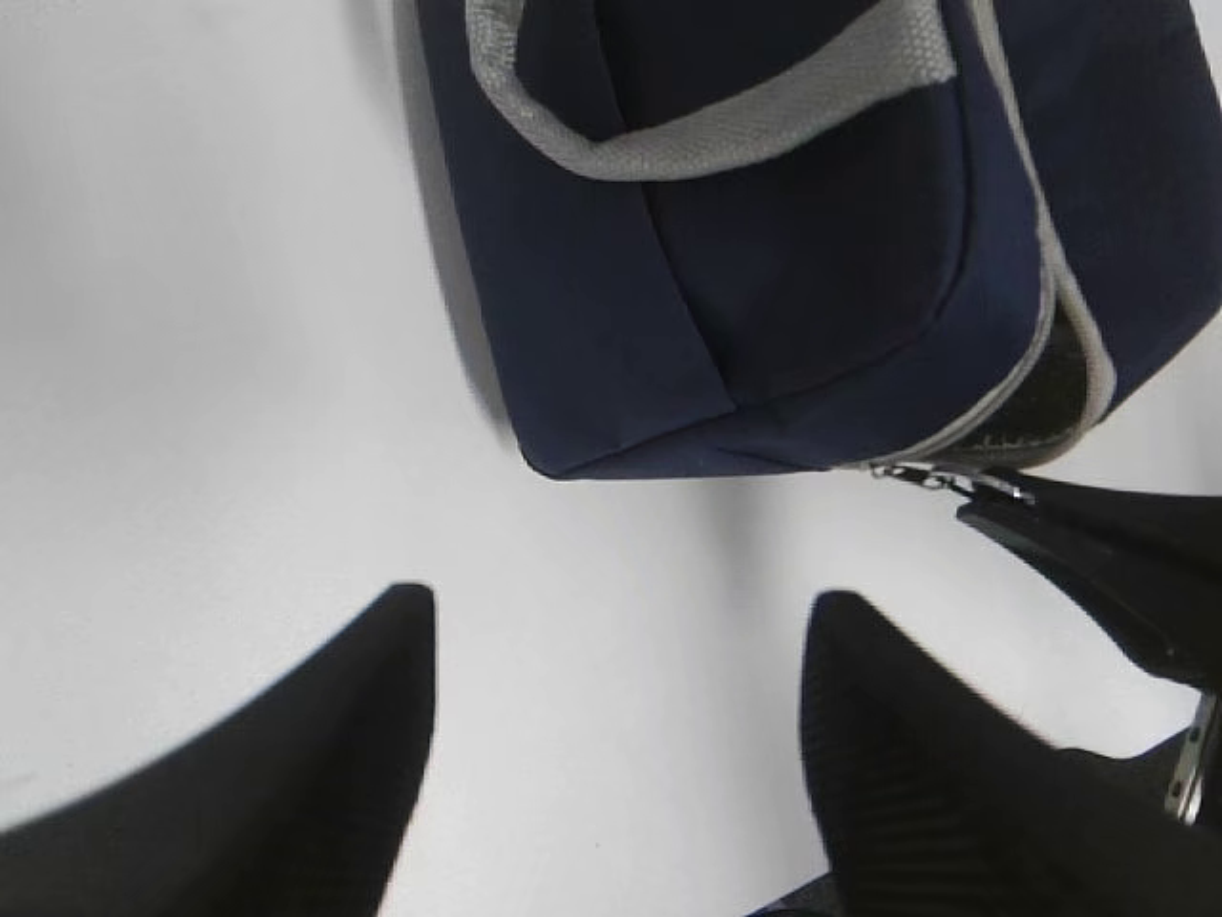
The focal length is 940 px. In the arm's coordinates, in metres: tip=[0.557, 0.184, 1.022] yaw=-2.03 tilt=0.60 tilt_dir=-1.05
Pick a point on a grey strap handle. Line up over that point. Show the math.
Grey strap handle: at (724, 117)
Spot straight below the gripper: (377, 584)
Error right in the picture ~ 0.047 m
Error up in the picture ~ 0.109 m
Picture right, in the arm's axes = (cos(yaw), sin(yaw)) = (cos(-2.03), sin(-2.03)) = (-0.443, -0.896)
Picture up, in the arm's axes = (-sin(yaw), cos(yaw)) = (0.896, -0.443)
Move = error right * picture right + error up * picture up = 0.047 * (-0.443, -0.896) + 0.109 * (0.896, -0.443) = (0.077, -0.090) m
New position = tip + move = (0.557, 0.184) + (0.077, -0.090) = (0.634, 0.094) m
Length of the move = sqrt(0.077**2 + (-0.090)**2) = 0.118 m
Lined up to begin with (within 0.02 m)? 0.118 >= 0.02, so no
